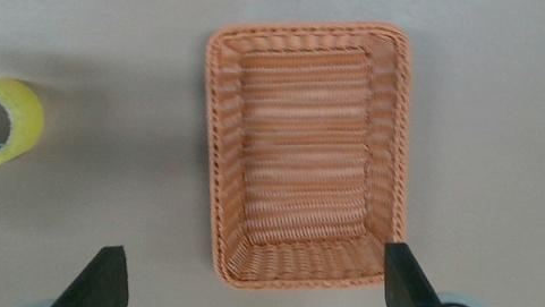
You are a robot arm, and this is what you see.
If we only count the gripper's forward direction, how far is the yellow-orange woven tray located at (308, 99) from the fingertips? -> Roughly 16.8 inches ahead of the tips.
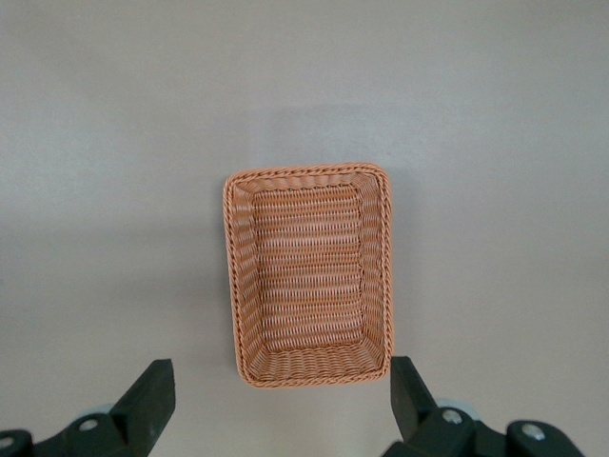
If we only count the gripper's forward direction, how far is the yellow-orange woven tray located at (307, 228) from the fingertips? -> Roughly 17.3 inches ahead of the tips.
